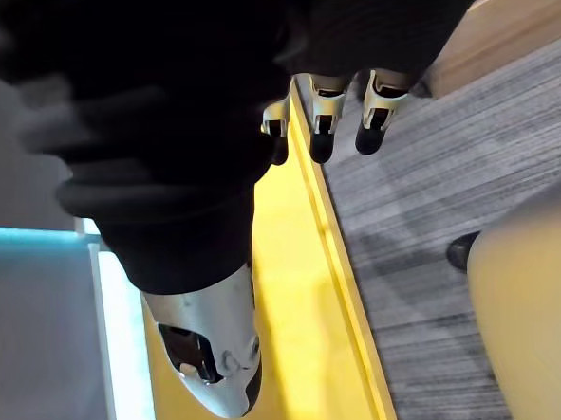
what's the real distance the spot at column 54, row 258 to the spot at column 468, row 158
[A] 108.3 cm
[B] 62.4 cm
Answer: A
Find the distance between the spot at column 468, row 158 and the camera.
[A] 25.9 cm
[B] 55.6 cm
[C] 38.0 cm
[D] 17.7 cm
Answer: B
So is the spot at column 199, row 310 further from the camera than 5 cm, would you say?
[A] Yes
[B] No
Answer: A
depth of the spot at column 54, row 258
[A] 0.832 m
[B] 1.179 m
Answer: A
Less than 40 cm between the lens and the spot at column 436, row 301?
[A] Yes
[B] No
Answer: B
